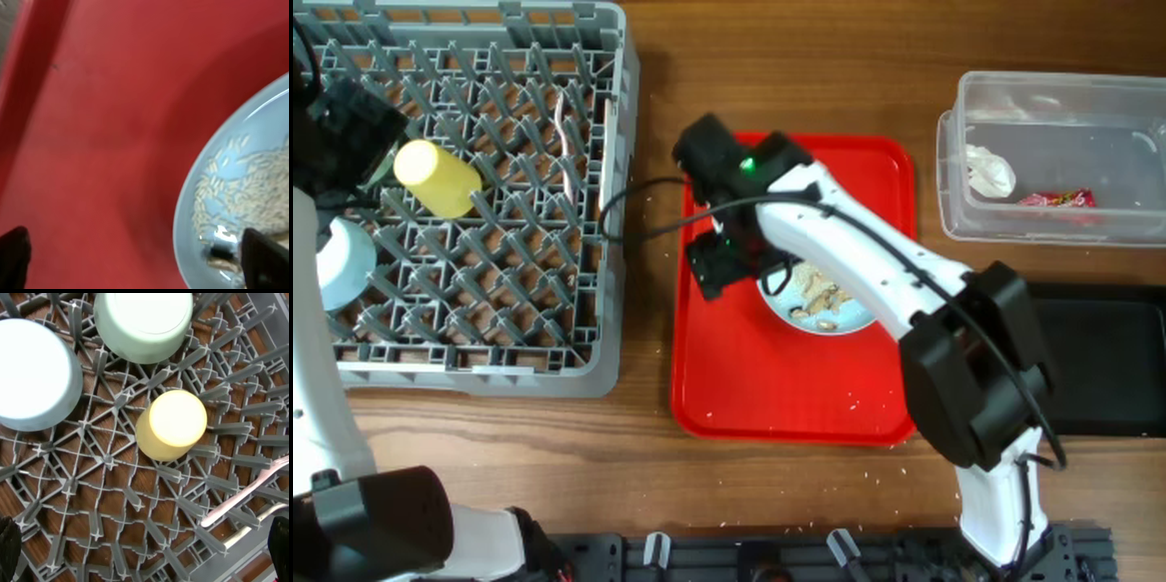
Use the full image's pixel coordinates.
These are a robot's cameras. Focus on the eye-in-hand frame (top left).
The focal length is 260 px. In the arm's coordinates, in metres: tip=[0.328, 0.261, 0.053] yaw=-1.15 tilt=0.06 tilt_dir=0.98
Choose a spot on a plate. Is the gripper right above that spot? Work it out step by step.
Plate: at (269, 127)
Spot straight below the gripper: (139, 162)
Offset right in the picture ≈ 0.070 m
Offset up in the picture ≈ 0.024 m
Picture right, in the arm's axes = (cos(yaw), sin(yaw)) = (cos(-1.15), sin(-1.15)) = (0.408, -0.913)
Picture up, in the arm's axes = (-sin(yaw), cos(yaw)) = (0.913, 0.408)
Move = offset right × picture right + offset up × picture up = 0.070 × (0.408, -0.913) + 0.024 × (0.913, 0.408) = (0.050, -0.054) m
Target = tip + move = (0.328, 0.261) + (0.050, -0.054) = (0.378, 0.207) m
Length of the move = √(0.050² + (-0.054)²) = 0.074 m
Lined up (within 0.02 m)? 0.074 ≥ 0.02, so no
